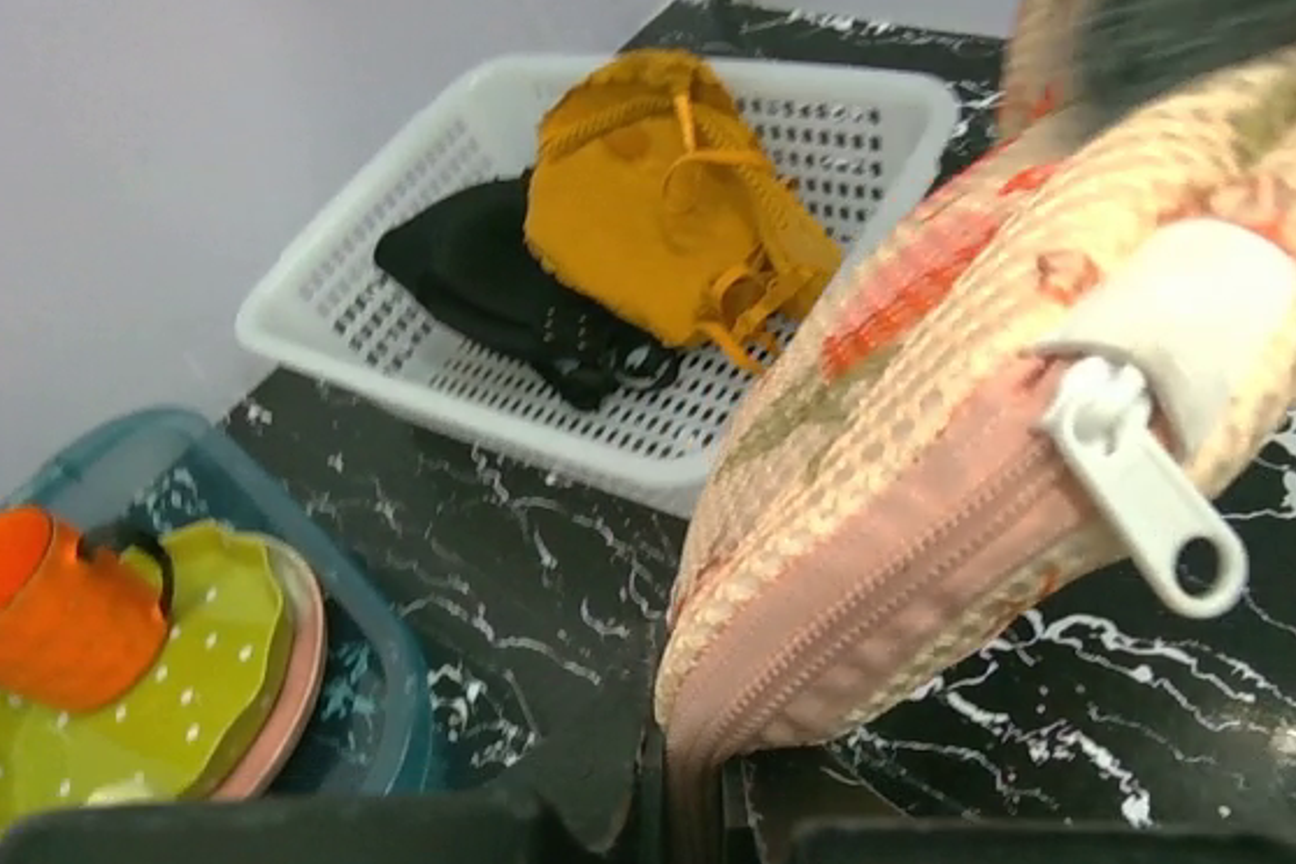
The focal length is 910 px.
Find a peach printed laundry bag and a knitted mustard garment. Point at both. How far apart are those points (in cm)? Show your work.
Peach printed laundry bag: pixel (1018, 402), depth ≈ 7.6 cm
Knitted mustard garment: pixel (667, 217), depth ≈ 51.0 cm
Offset in the image plane ≈ 18.1 cm
Depth offset = 51.0 - 7.6 = 43.4 cm
Straight-line distance = √(offset in the image plane² + depth offset²) = √(18.1² + 43.4²) = 47.0 cm
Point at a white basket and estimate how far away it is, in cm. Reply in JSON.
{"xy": [858, 135], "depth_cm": 48.6}
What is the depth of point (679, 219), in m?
0.508
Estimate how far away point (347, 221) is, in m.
0.543
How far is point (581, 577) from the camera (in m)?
0.476
